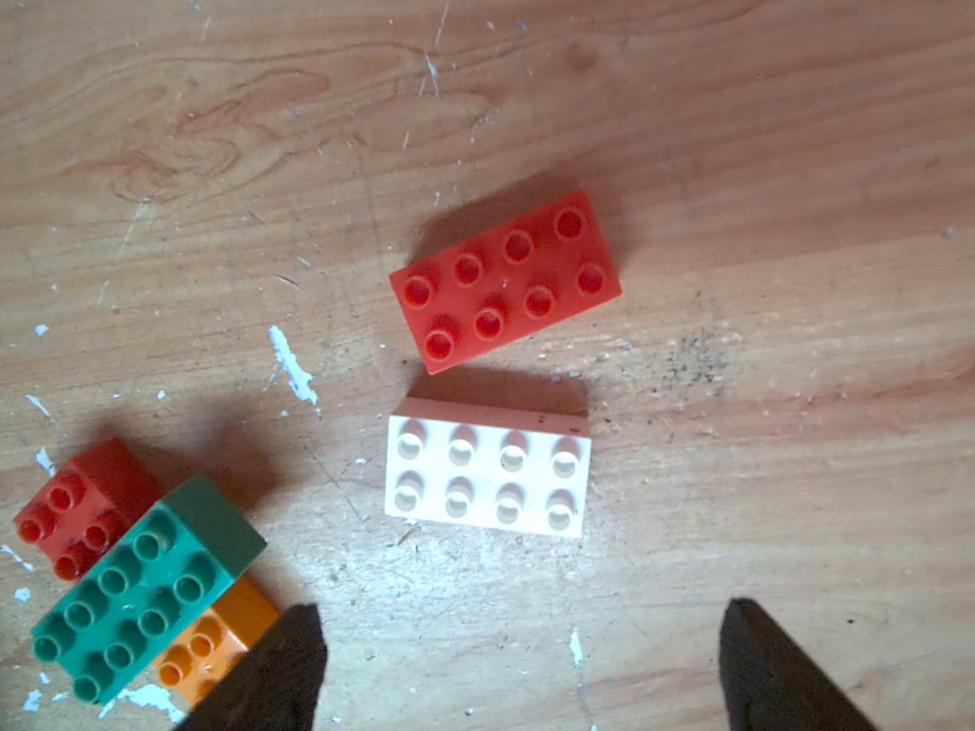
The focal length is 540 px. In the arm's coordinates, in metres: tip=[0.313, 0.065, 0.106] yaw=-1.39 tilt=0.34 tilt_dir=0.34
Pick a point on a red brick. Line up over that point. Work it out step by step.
Red brick: at (506, 281)
Where the gripper would land: (542, 466)
Gap right in the image ~ -0.011 m
Gap up in the image ~ 0.054 m
Image right, in the arm's axes = (cos(yaw), sin(yaw)) = (cos(-1.39), sin(-1.39)) = (0.180, -0.984)
Image up, in the arm's axes = (-sin(yaw), cos(yaw)) = (0.984, 0.180)
Move = gap right * image right + gap up * image up = -0.011 * (0.180, -0.984) + 0.054 * (0.984, 0.180) = (0.051, 0.021) m
Target = tip + move = (0.313, 0.065) + (0.051, 0.021) = (0.364, 0.086) m
Distance to move = sqrt(0.051**2 + 0.021**2) = 0.055 m
Lined up before moving (within 0.02 m)? 0.055 >= 0.02, so no
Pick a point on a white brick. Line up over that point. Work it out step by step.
White brick: at (487, 476)
Where the gripper would land: (542, 466)
Gap right in the image ~ -0.017 m
Gap up in the image ~ -0.003 m
Image right, in the arm's axes = (cos(yaw), sin(yaw)) = (cos(-1.39), sin(-1.39)) = (0.180, -0.984)
Image up, in the arm's axes = (-sin(yaw), cos(yaw)) = (0.984, 0.180)
Move = gap right * image right + gap up * image up = -0.017 * (0.180, -0.984) + (-0.003) * (0.984, 0.180) = (-0.006, 0.016) m
Target = tip + move = (0.313, 0.065) + (-0.006, 0.016) = (0.307, 0.081) m
Distance to move = sqrt((-0.006)**2 + 0.016**2) = 0.017 m
Lined up before moving (within 0.02 m)? 0.017 < 0.02, so yes
